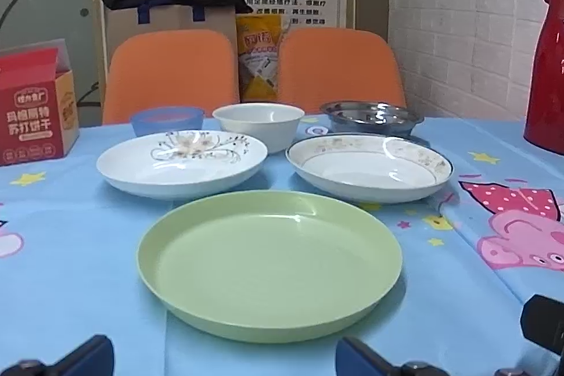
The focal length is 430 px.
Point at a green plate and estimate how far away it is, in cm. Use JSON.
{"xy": [247, 266], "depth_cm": 29.8}
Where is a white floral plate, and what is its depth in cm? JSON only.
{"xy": [176, 164], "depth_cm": 48.7}
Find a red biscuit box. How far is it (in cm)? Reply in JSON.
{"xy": [2, 108], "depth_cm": 49.4}
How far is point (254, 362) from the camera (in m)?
0.217
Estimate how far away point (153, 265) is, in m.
0.292
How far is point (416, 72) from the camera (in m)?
1.261
